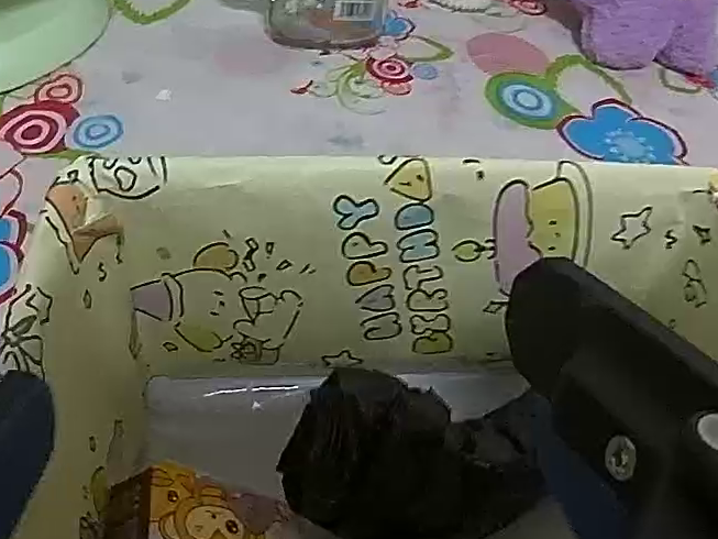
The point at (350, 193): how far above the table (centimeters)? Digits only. 9.3
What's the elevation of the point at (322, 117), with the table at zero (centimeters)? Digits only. 0.0
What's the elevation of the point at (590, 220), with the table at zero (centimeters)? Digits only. 8.3
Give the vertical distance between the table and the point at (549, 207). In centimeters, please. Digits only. 8.8
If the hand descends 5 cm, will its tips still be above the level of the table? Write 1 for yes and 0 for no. 1.
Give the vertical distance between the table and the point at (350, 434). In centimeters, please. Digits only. 5.0
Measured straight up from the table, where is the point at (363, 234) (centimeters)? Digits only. 8.0
